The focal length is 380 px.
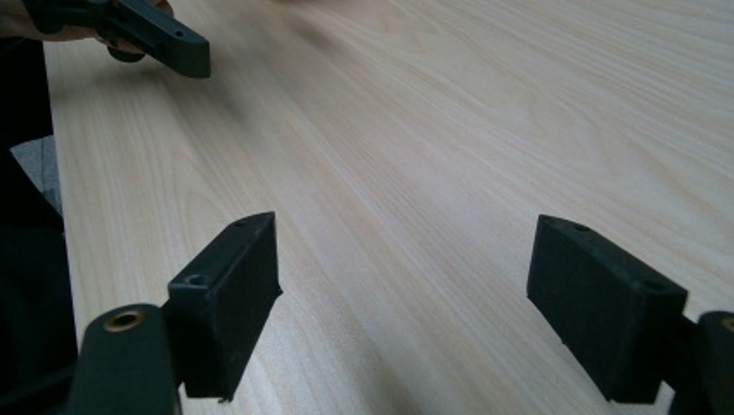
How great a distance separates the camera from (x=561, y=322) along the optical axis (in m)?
0.087

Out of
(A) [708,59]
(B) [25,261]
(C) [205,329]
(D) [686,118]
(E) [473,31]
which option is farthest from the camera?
(B) [25,261]

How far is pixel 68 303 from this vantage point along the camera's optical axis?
264 millimetres

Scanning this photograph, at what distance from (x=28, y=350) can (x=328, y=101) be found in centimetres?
23.6

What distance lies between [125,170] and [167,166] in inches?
1.14

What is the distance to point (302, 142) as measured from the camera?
21.5cm

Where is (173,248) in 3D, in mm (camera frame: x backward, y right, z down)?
(-185, -95, 20)

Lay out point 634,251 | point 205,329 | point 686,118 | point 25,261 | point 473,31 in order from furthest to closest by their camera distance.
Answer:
point 25,261, point 473,31, point 686,118, point 634,251, point 205,329

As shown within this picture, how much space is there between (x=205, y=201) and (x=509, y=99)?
0.175 metres

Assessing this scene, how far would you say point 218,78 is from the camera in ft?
0.893

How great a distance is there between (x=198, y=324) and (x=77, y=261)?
0.565ft

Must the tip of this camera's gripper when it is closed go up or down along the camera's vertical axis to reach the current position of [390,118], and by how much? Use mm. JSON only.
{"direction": "up", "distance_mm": 57}

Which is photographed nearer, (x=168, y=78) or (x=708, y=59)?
(x=708, y=59)

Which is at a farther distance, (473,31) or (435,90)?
(473,31)

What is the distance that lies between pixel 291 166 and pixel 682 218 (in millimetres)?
178

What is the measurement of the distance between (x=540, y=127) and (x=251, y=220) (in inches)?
6.31

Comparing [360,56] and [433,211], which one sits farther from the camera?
[360,56]

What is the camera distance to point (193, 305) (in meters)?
0.064

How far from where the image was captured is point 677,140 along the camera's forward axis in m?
0.172

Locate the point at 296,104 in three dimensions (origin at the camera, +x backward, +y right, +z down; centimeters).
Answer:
(-23.7, -4.4, -6.5)

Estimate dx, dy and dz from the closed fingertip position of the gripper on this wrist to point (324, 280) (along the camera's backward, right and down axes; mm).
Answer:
(-48, -27, 25)

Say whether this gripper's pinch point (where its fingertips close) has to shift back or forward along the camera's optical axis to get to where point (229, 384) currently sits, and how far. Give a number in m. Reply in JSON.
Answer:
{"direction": "back", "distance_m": 0.042}

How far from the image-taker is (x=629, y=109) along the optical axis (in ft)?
0.618

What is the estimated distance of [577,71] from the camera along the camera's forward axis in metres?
0.212

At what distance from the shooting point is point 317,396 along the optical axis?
133 millimetres

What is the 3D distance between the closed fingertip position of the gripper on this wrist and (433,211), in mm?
63

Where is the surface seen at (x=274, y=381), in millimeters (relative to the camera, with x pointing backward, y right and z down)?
(-139, -34, 65)
